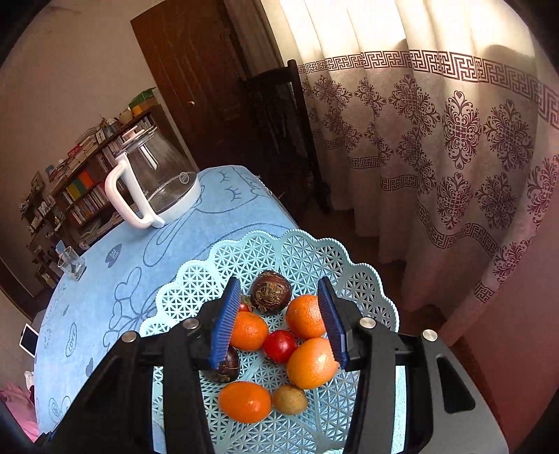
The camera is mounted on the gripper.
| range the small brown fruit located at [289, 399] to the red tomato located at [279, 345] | 4.6 centimetres |
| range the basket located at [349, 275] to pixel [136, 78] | 216.2 centimetres |
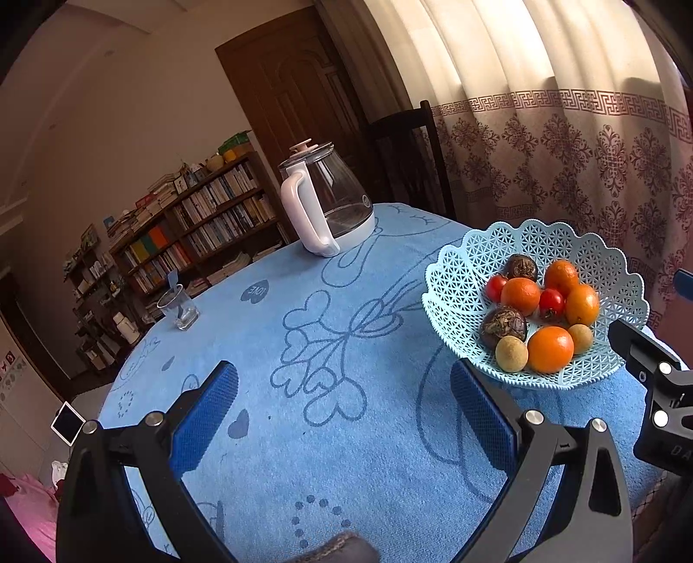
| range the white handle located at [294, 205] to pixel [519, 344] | 33.4 centimetres |
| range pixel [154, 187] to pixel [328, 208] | 192.4 centimetres |
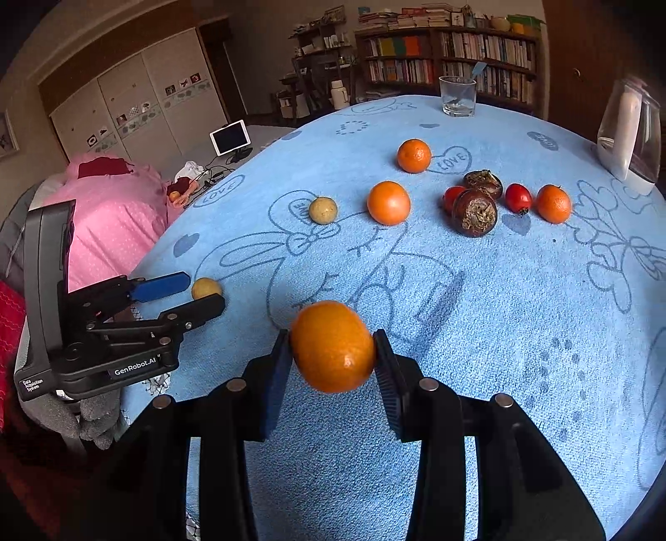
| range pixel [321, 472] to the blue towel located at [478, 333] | 11.9 centimetres |
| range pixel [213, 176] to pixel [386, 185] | 137.3 centimetres |
